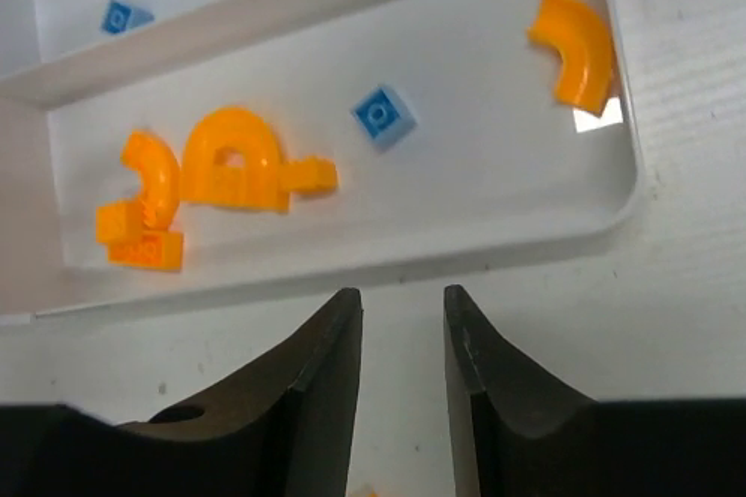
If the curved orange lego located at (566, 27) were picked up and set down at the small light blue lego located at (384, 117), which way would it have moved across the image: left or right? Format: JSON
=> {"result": "left"}
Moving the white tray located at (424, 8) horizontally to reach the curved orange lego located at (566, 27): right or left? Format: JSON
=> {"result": "right"}
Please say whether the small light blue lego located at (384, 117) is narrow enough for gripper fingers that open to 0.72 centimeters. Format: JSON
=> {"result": false}
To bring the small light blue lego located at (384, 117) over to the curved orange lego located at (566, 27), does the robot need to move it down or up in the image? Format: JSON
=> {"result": "up"}
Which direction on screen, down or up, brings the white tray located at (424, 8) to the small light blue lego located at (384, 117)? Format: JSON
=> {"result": "down"}
